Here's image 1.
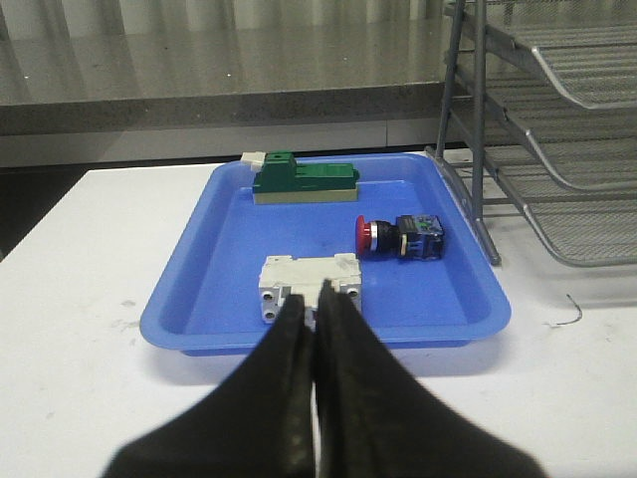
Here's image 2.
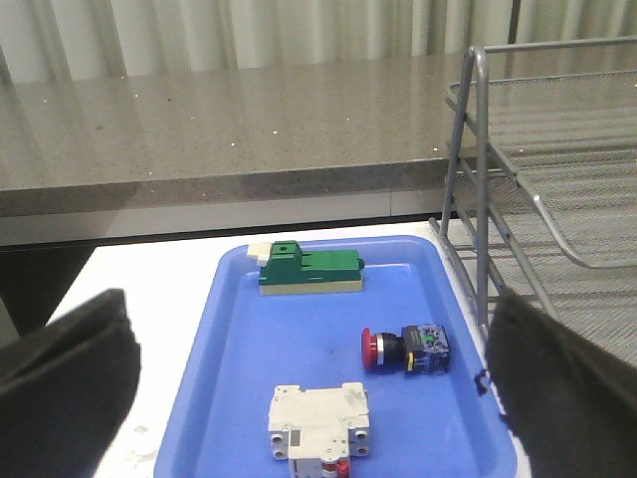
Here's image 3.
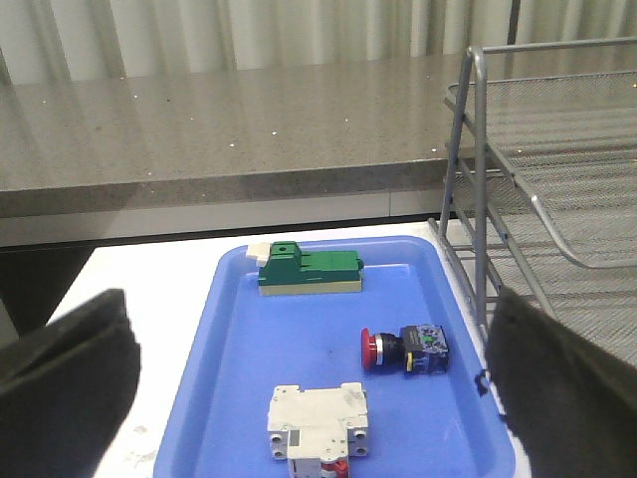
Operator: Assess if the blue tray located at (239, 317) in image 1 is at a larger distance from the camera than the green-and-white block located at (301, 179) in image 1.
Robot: no
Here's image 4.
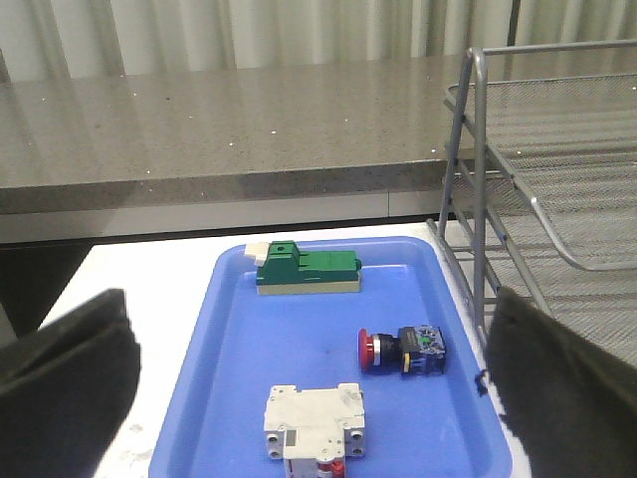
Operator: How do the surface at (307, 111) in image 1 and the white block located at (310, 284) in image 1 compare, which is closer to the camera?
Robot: white block located at (310, 284) in image 1
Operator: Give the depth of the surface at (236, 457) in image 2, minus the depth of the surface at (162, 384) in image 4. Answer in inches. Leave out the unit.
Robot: -2.8
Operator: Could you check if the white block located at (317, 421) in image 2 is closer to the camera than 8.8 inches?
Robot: no
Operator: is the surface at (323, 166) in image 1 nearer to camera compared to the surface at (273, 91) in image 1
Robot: yes
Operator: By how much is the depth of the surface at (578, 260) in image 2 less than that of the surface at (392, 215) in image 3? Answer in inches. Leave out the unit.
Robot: 14.3
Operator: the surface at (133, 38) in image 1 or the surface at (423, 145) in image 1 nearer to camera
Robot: surface at (423, 145) in image 1
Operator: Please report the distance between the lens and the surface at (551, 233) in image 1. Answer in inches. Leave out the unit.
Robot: 18.3
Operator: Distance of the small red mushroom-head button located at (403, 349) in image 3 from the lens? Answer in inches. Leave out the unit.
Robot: 17.3
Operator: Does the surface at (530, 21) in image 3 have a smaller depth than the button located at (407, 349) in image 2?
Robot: no
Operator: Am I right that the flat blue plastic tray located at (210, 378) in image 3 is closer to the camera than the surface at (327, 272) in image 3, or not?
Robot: yes
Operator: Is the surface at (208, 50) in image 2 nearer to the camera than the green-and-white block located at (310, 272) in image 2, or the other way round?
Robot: green-and-white block located at (310, 272) in image 2
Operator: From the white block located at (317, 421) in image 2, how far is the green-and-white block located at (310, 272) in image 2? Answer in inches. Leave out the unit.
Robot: 7.8
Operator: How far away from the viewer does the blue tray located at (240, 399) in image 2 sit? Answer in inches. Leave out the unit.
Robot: 17.0
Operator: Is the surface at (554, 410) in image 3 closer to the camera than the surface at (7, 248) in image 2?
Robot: yes
